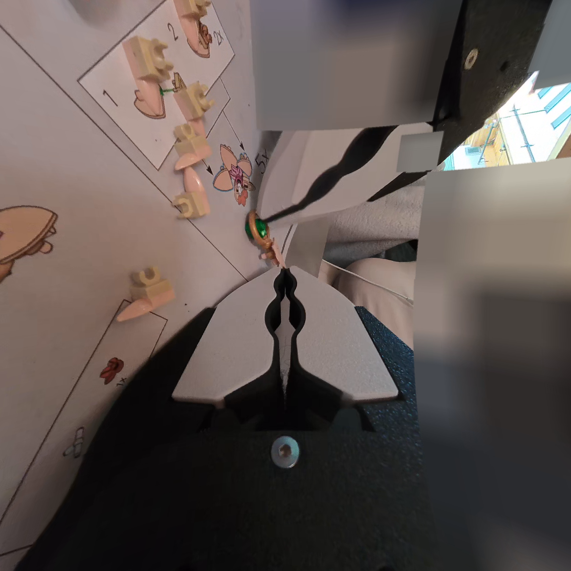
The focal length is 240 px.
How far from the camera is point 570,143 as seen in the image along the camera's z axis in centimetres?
315.4

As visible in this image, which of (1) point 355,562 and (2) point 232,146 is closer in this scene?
(1) point 355,562

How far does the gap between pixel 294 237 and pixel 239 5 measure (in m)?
0.12

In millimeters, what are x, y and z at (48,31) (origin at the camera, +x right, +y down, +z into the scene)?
(-52, -55, 52)

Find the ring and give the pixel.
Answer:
(257, 229)

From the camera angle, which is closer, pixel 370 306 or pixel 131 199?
pixel 131 199

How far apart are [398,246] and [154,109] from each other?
1.256 feet

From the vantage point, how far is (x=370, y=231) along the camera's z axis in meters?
0.36

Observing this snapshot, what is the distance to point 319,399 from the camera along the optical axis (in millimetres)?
69

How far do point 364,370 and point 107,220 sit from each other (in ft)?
0.27

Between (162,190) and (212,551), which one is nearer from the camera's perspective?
(212,551)

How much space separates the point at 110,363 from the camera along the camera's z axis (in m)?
0.07

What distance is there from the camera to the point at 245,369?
71mm

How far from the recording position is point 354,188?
0.12 meters

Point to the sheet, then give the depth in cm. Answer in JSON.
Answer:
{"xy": [92, 216], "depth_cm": 6.2}

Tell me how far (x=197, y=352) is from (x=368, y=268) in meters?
0.31

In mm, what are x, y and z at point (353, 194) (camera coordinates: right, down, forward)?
(34, -46, 121)

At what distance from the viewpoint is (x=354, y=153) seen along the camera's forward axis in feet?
0.39

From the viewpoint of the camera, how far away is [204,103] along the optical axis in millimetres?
84
